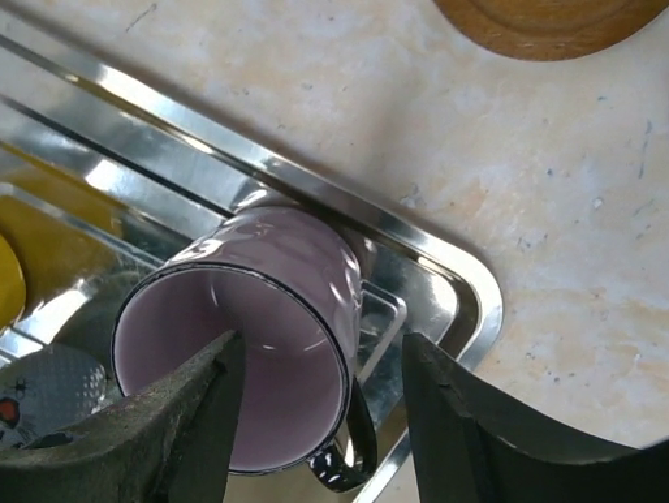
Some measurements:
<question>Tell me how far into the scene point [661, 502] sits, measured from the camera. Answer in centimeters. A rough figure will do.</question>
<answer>about 4 cm</answer>
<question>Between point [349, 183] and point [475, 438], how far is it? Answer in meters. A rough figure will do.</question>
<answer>about 0.18 m</answer>
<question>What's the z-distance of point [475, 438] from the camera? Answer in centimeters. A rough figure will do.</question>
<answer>about 7 cm</answer>
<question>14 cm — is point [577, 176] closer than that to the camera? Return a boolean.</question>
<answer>false</answer>
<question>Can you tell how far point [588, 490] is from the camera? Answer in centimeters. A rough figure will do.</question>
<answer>about 5 cm</answer>
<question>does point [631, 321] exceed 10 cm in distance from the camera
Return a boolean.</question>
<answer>true</answer>
